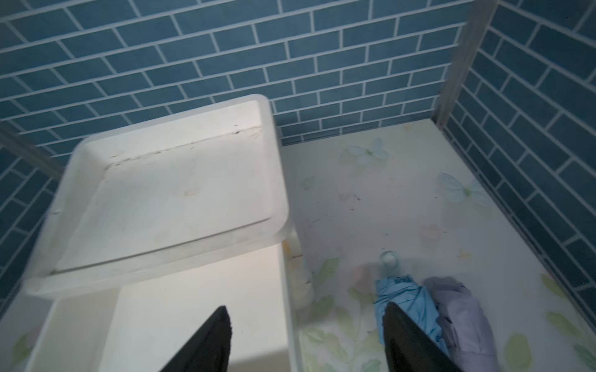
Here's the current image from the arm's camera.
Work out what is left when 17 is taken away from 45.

28

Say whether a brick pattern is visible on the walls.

Yes, it is

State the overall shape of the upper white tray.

Rectangular with rounded corners

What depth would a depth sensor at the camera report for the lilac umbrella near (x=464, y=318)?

roughly 304 mm

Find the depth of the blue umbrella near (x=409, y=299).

roughly 310 mm

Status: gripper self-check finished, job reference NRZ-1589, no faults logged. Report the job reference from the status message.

The job reference is NRZ-1589.

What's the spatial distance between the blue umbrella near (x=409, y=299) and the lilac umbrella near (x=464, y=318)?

roughly 81 mm

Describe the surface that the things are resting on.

Pale surface with a floral print

